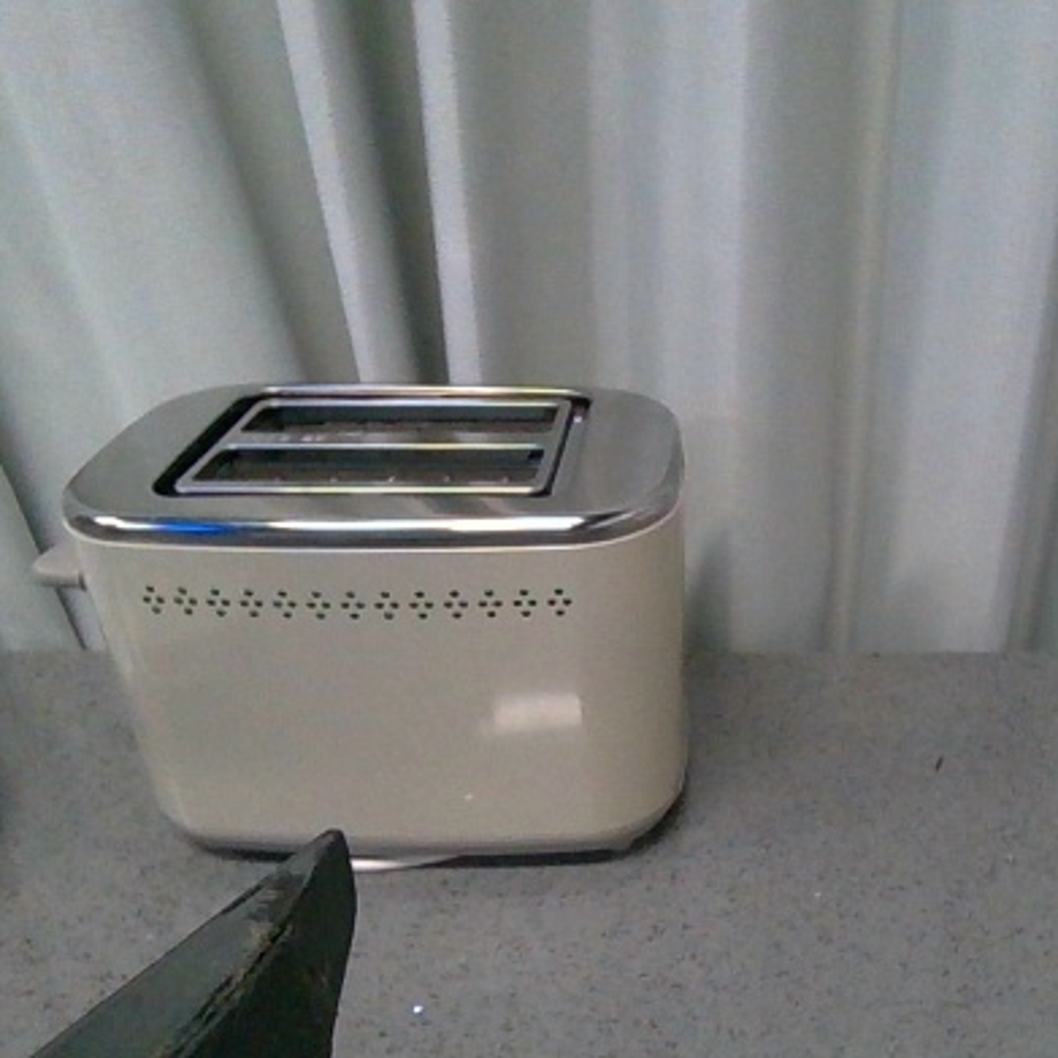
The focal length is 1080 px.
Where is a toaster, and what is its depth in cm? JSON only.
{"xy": [393, 604], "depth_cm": 41.4}
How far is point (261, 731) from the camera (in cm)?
45.0
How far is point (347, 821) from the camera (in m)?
0.48
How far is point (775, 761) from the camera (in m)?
0.56
